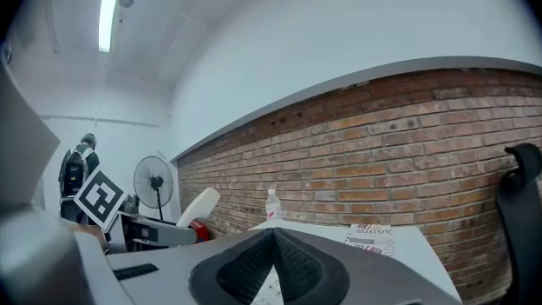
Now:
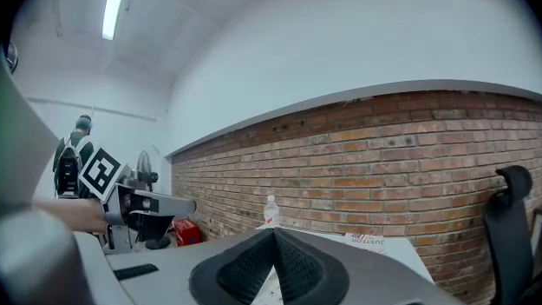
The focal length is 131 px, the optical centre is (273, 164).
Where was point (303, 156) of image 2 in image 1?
[302, 148]
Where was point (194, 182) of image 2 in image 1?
[200, 183]
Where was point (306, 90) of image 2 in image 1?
[300, 81]
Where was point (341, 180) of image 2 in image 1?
[343, 169]
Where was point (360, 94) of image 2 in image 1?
[356, 79]
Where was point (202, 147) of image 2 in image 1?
[205, 148]
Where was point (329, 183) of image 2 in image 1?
[331, 173]
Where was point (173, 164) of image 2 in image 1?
[178, 168]
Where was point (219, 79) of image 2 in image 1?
[216, 79]
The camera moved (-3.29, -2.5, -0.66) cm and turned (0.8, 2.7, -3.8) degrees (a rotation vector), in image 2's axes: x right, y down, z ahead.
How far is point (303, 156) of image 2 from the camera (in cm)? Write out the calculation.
Match in image 1: (302, 148)
Lens distortion: small
Without the rotation = (302, 148) rotated by (-0.8, -2.7, 3.8) degrees = (296, 152)
Shift in x = 296 - 303 = -7 px, too small to triangulate
Depth by eye ~ 73.6 cm
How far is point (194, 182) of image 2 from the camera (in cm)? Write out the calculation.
Match in image 1: (200, 183)
Lens distortion: too large to triangulate
Depth by eye ~ 148.0 cm
